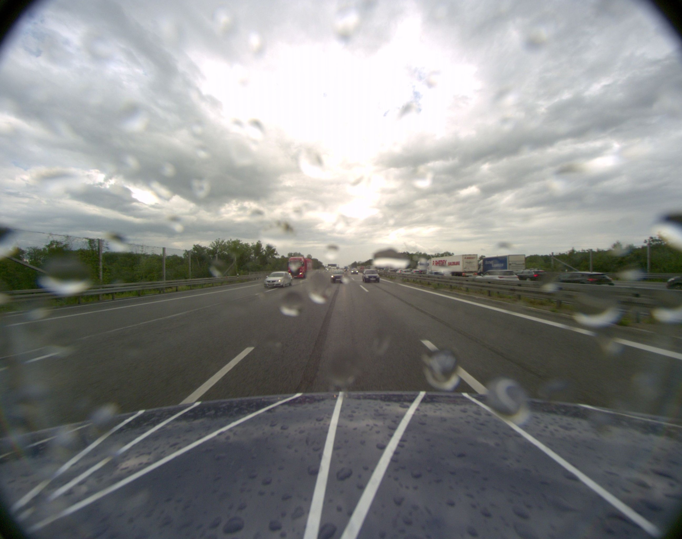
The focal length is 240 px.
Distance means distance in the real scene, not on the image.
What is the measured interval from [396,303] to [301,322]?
499 centimetres

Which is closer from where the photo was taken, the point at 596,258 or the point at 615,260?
the point at 615,260

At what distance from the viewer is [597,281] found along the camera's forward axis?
15973 millimetres

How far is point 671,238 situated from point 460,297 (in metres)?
71.4

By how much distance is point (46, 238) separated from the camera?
13.9 metres

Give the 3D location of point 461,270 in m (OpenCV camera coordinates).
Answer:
(19.77, -0.26, 39.69)

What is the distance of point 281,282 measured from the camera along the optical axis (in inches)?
837

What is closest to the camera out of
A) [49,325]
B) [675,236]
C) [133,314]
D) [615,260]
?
[49,325]

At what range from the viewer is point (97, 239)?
664 inches

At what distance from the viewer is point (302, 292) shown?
17.3m

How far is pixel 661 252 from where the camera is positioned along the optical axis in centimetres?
2586

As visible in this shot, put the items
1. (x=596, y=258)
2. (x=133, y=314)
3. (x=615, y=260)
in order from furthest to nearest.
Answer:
(x=596, y=258) > (x=615, y=260) > (x=133, y=314)

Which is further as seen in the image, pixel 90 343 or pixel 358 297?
pixel 358 297

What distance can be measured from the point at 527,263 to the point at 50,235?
4821cm

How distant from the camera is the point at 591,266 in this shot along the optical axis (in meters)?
34.8

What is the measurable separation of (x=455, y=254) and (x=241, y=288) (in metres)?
35.6

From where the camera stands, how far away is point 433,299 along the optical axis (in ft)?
39.3

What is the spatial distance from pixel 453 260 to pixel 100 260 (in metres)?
45.0

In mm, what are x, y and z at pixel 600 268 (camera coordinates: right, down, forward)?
(37606, -596, 34859)

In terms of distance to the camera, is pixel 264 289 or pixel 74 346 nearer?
pixel 74 346

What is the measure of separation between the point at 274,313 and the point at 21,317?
35.0 ft

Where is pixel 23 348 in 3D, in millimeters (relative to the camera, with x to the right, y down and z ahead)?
(-7425, 1778, 5574)

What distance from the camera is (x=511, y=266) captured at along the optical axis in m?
34.5
